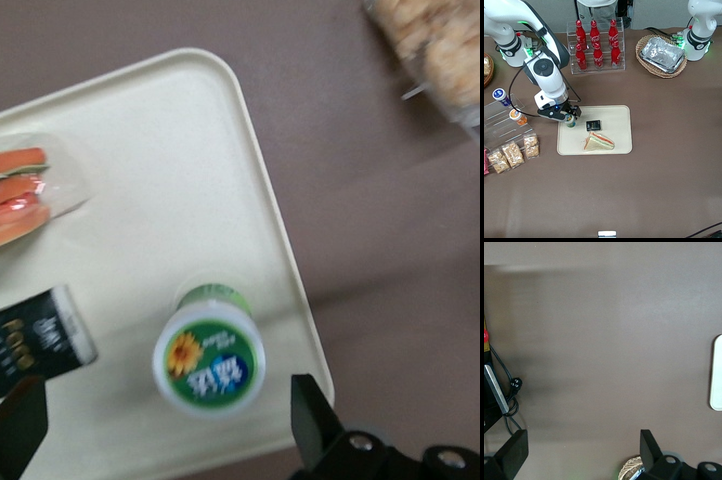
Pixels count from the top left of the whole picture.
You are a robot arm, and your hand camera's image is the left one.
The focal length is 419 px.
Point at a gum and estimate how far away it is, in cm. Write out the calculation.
Location: (208, 360)
Edge pixels: (154, 378), (259, 330)
Span in the image = sqrt((259 - 154)^2 + (378 - 330)^2) = 115 px
Real span ≈ 5.4 cm
Depth = focal length * real span / span in the image = 419 * 5.4 / 115 = 19.7 cm
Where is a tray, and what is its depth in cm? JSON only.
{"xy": [150, 170], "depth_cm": 27.9}
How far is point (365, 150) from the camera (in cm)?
27.1
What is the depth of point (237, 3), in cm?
27.1
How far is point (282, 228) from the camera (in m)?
0.271
